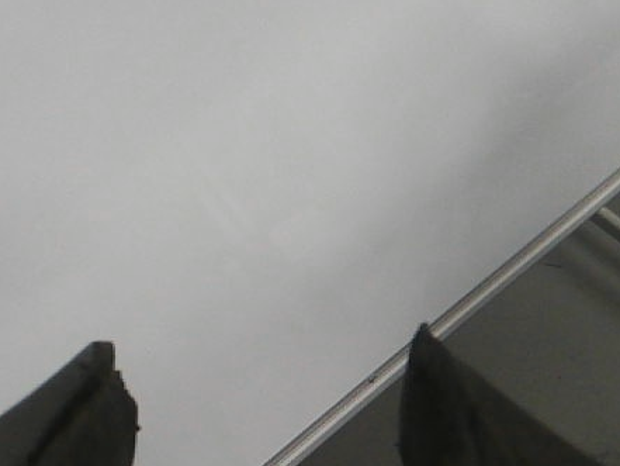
Range to point [407, 217]?
=> 443 mm
I'm checking: point [549, 332] further than 500 mm from the camera?
=> yes
What depth would a depth sensor at the camera report for point [184, 323]?
=> 379 mm
